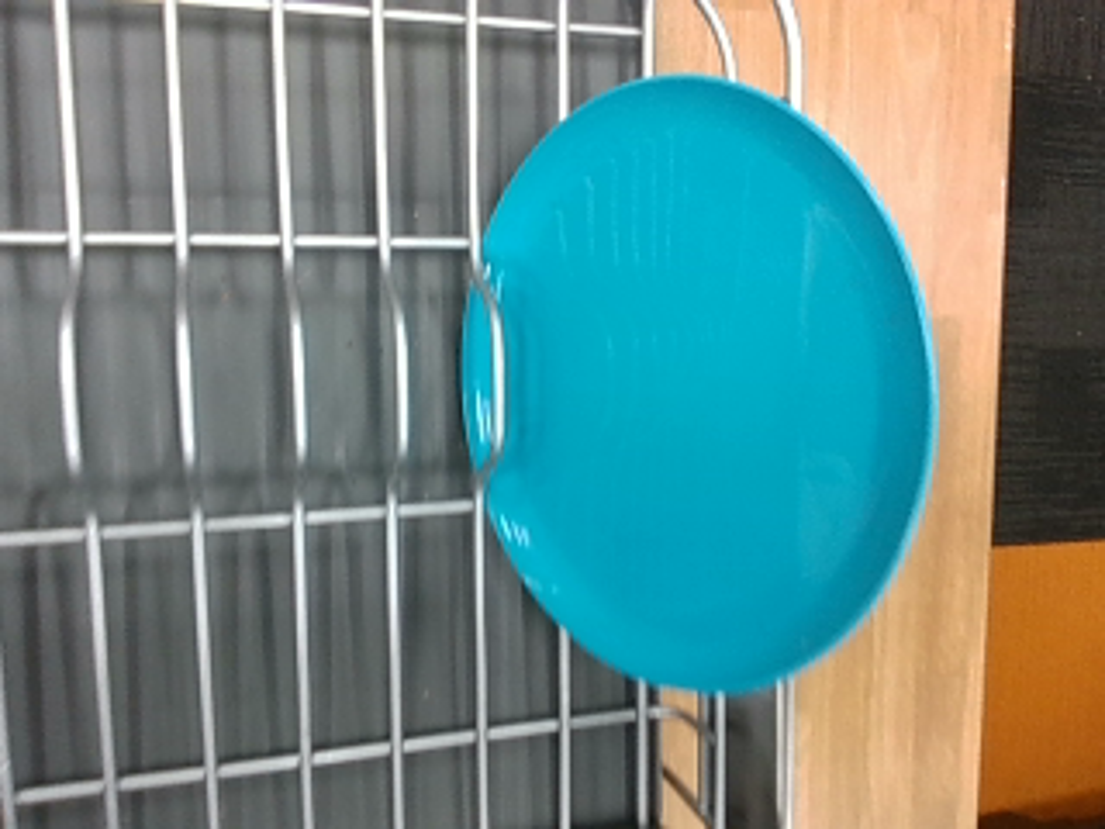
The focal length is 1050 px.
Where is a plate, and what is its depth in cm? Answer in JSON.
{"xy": [709, 485], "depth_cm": 30.9}
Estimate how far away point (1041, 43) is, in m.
1.295
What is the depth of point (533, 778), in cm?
40.0
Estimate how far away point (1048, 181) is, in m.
1.310
